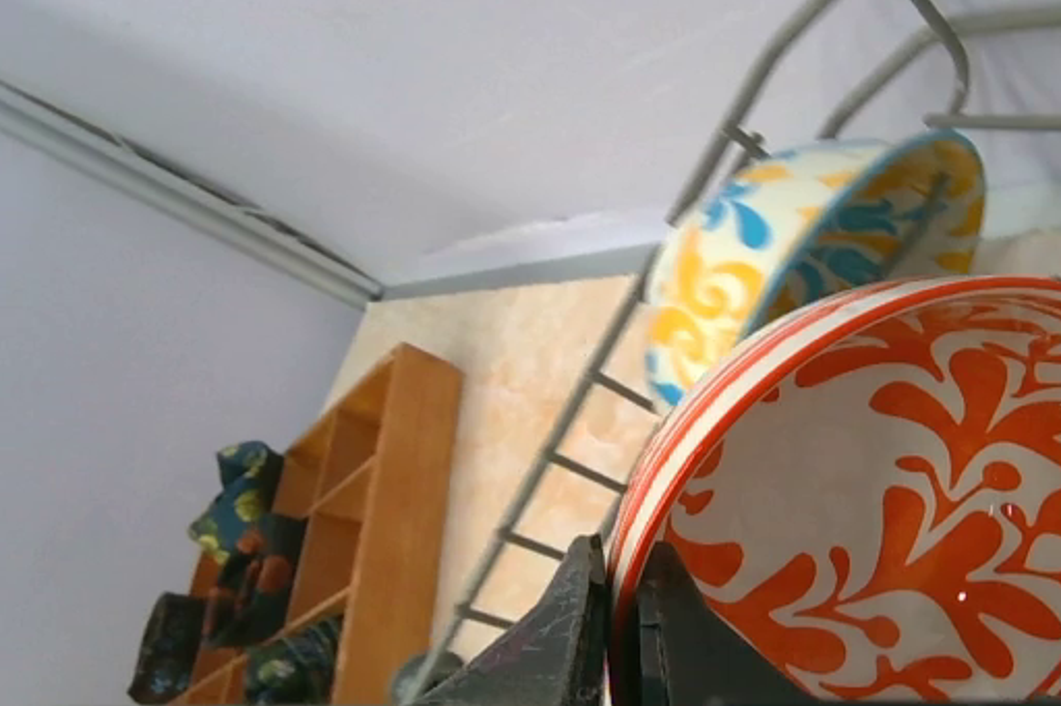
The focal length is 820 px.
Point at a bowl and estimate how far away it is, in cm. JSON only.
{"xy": [821, 220], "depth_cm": 17.1}
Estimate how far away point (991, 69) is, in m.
0.253
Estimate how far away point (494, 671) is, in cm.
8.7
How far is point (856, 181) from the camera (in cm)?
17.3
